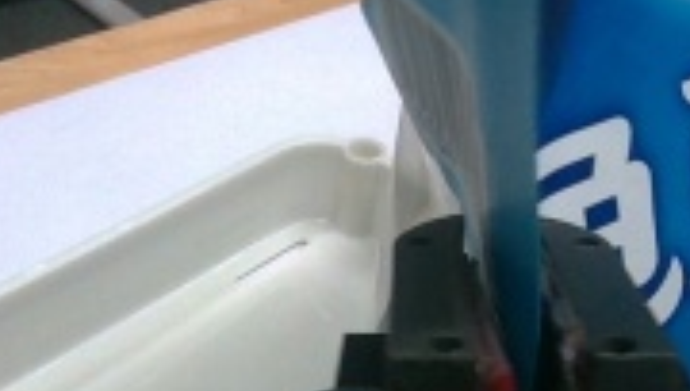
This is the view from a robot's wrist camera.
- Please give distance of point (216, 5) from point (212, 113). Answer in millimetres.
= 167
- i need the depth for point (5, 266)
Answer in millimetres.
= 309
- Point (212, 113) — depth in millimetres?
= 405
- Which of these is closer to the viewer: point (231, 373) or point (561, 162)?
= point (561, 162)
